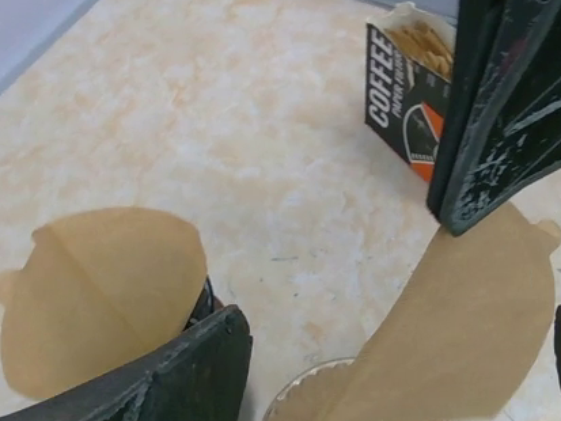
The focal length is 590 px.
Query: From where this photo was taken, how far away is the surface at <276, 135> (centimetres)? Round it. Answer in a sentence.
Result: The surface at <276, 135> has a depth from the camera of 64 centimetres.
Query: Tell me the distance between the camera and the surface at <152, 69>. (Unit: centimetres) Round it. Answer in a sentence.
Result: From the lens, the surface at <152, 69> is about 71 centimetres away.
Query: How far into the scene is the surface at <29, 242>, counting from the camera (centimetres)? Round it. Answer in a sentence.
Result: The distance between the lens and the surface at <29, 242> is 60 centimetres.
Query: For this image, determine the depth of the surface at <283, 188>. (Unit: centimetres) Round it. Answer in a sentence.
Result: In this image, the depth of the surface at <283, 188> is roughly 60 centimetres.
Query: Camera-wise, the surface at <419, 306> or the surface at <200, 280>, which is closer? Answer in a sentence.
Result: Of the surface at <419, 306> and the surface at <200, 280>, the lower depth value goes to the surface at <419, 306>.
Query: what is distance of the surface at <38, 67> to the camera
(Unit: centimetres) Round it. Answer in a sentence.
Result: The surface at <38, 67> has a depth from the camera of 73 centimetres.
Query: How far is the surface at <283, 188> located from the surface at <29, 242> (centimetres)? Round it. Answer in a sentence.
Result: The distance separating the surface at <283, 188> and the surface at <29, 242> is roughly 24 centimetres.
